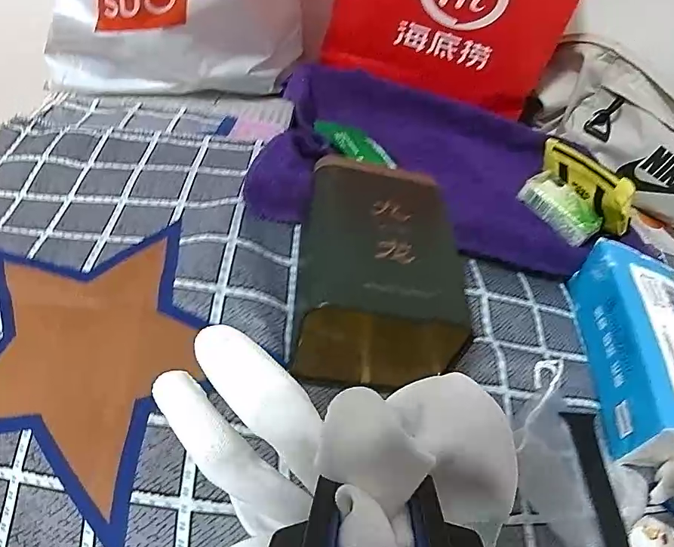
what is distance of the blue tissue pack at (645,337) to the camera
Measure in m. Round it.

0.25

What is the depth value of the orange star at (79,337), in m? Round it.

0.22

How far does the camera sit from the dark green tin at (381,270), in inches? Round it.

8

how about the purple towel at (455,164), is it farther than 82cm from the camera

No

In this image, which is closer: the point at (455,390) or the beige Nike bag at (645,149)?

point at (455,390)

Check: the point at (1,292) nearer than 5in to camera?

No

